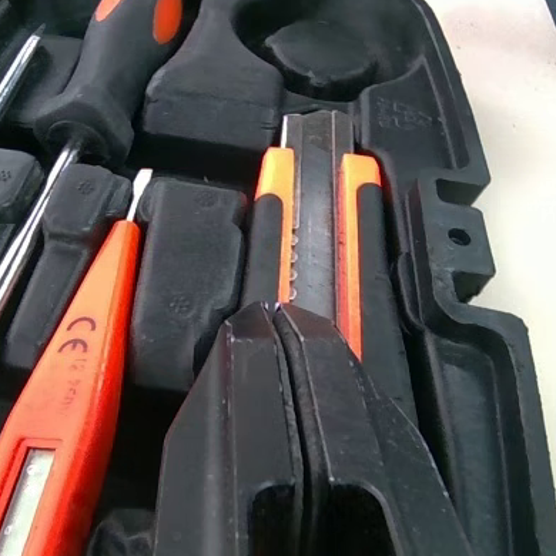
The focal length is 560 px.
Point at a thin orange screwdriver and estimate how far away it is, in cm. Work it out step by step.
Position in the image: (57, 435)
Edges: (6, 420), (107, 459)
Span in the image = √((107 − 6)² + (459 − 420)²) = 108 px
Physical span ≈ 1.7 cm
Depth = focal length × physical span / span in the image = 560 × 1.7 / 108 = 8.8 cm
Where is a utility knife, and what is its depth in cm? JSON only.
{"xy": [314, 208], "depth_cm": 12.8}
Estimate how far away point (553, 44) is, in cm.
23.2
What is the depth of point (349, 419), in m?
0.064
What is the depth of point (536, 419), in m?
0.092
